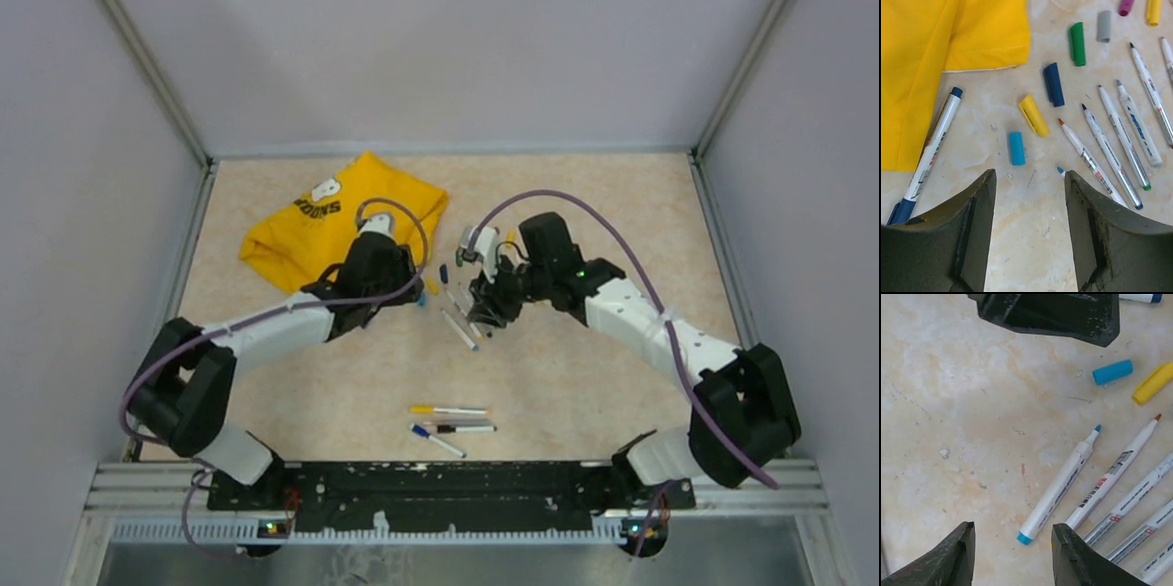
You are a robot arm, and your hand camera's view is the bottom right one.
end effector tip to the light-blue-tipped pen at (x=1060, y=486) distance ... 0.135 meters
